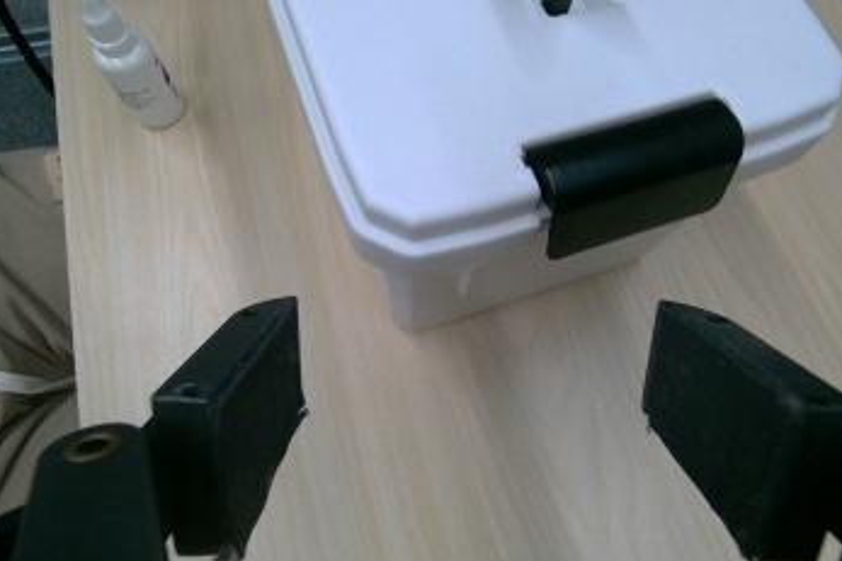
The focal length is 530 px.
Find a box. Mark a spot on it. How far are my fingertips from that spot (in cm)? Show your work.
Where the fingertips would meet: at (463, 322), depth ≈ 11.2 cm
Box: at (530, 134), depth ≈ 16.0 cm
Forward = object depth − fingertip depth = 16.0 − 11.2 = 4.8 cm
Right of the fingertips ≈ 2.4 cm
Down from the fingertips ≈ -5.4 cm
Straight-line distance = √(forward² + right² + down²) = √(4.8² + 2.4² + (-5.4)²) = 7.6 cm
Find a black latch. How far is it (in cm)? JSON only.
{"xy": [639, 176], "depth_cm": 15.8}
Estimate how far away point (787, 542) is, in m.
0.070
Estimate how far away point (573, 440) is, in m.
0.274
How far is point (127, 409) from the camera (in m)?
0.272
